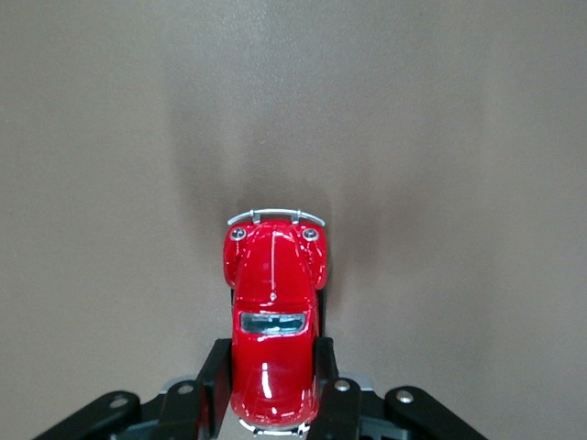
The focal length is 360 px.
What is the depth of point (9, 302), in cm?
16.7
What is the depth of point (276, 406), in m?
0.140
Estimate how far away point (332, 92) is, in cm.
14.1
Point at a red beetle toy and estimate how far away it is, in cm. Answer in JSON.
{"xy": [273, 254], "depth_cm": 13.9}
